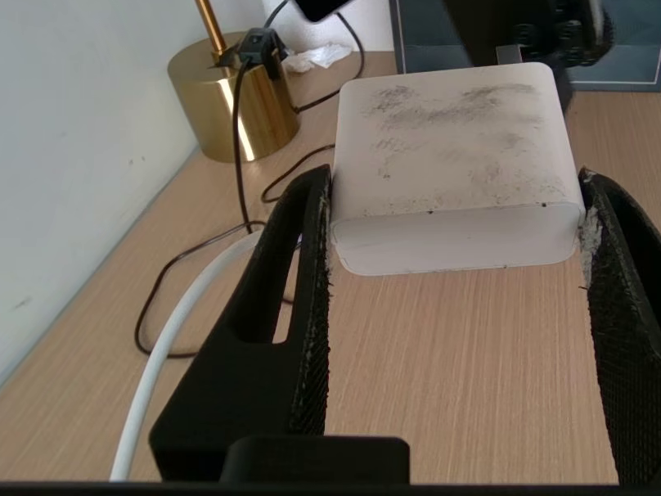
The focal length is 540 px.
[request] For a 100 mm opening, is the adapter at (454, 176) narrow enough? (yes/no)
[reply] yes
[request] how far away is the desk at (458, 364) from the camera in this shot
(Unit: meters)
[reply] 0.391
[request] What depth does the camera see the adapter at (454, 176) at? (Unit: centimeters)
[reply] 12.3
